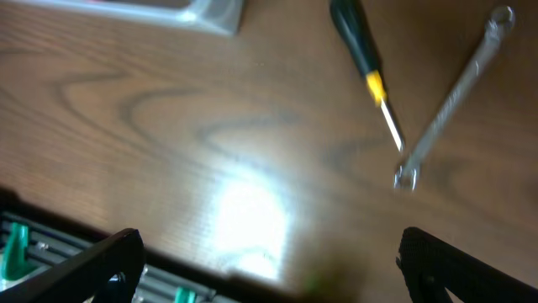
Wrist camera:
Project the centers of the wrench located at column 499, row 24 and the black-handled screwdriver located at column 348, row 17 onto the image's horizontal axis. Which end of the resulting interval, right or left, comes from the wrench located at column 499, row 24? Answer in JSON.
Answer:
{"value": "right"}
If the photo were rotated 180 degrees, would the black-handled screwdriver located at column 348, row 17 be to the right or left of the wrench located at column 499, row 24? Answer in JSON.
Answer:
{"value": "right"}
